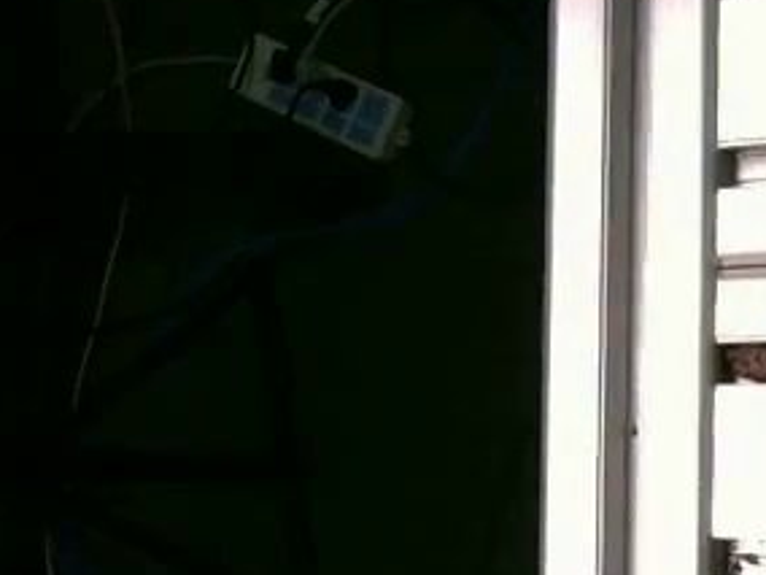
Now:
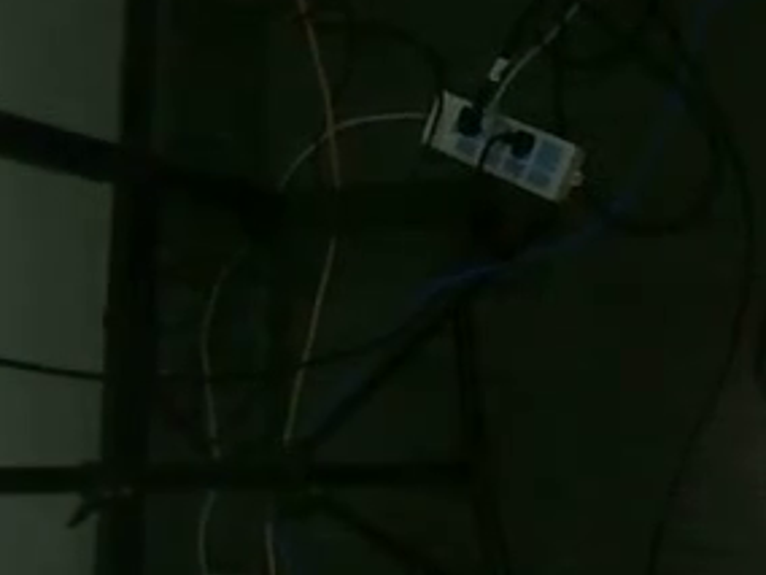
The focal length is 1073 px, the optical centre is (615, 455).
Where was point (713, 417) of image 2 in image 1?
hidden
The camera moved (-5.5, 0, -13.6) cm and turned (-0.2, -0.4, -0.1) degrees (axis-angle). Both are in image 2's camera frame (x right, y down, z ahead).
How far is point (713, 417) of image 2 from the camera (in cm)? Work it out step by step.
In image 1: hidden, so can't triangulate
Estimated depth ≈ 118.4 cm
